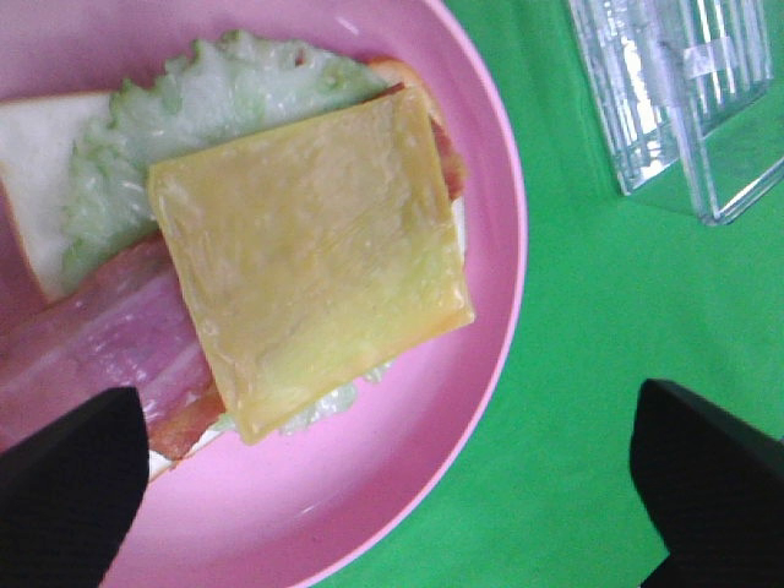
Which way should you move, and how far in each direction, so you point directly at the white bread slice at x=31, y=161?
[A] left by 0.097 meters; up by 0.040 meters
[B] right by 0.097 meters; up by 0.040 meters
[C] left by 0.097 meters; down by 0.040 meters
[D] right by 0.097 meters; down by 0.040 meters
A
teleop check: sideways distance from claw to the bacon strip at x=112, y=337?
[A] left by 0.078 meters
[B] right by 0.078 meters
A
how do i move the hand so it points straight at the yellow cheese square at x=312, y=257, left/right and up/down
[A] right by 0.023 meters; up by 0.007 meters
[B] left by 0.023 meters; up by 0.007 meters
B
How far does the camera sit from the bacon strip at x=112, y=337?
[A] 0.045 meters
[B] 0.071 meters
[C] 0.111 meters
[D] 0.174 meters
D
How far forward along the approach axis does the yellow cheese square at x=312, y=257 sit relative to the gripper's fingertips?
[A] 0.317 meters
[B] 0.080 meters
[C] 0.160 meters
B
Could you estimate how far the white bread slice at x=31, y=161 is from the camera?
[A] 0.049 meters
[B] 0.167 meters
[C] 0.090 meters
B
